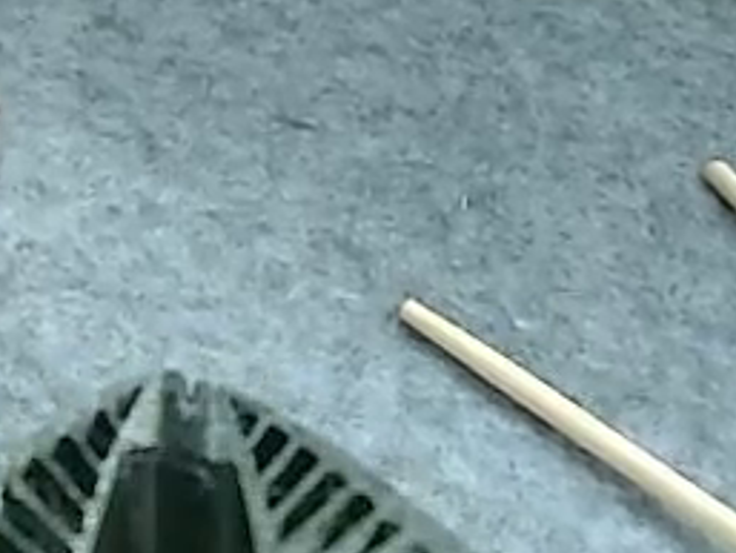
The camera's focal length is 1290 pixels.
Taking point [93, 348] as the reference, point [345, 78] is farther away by 6 cm.
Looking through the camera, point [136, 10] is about 29 cm away.
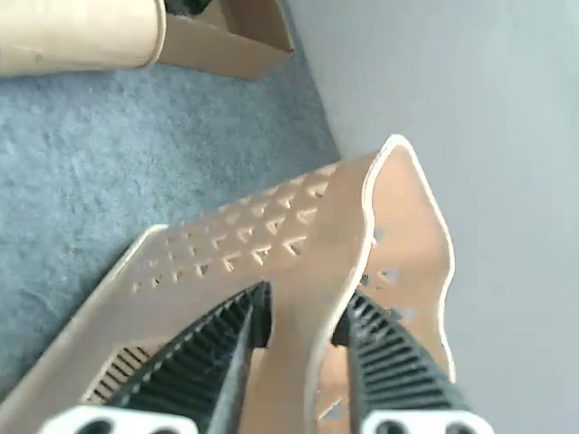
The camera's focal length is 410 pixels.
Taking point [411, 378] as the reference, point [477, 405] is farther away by 31 cm.
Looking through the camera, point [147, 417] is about 7 cm away.
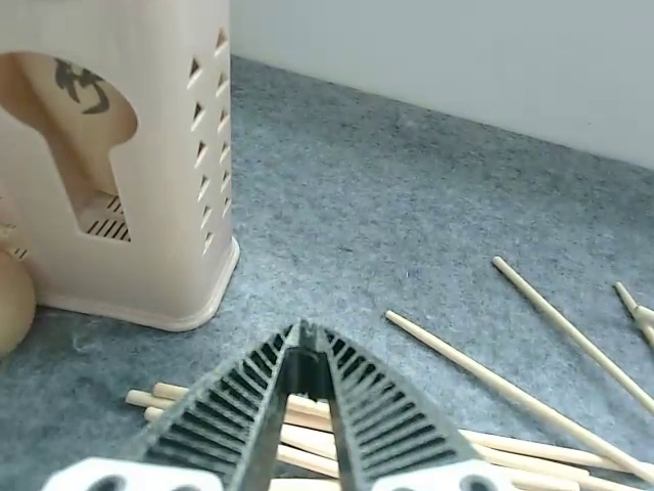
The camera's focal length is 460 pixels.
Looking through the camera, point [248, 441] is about 9 cm away.
